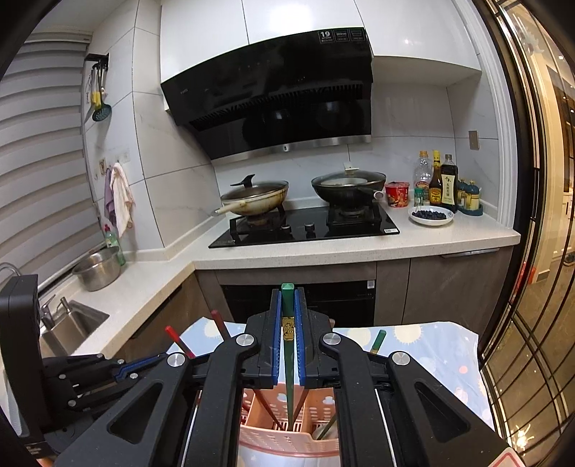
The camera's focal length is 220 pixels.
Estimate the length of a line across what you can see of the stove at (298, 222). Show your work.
Physical size: about 69.9 cm
Opposite edges: (230, 228), (389, 216)
Size in pixels = sqrt((389 - 230)^2 + (228 - 216)^2) = 159 px
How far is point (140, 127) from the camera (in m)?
0.67
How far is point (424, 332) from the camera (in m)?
0.38
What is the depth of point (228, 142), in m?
1.07
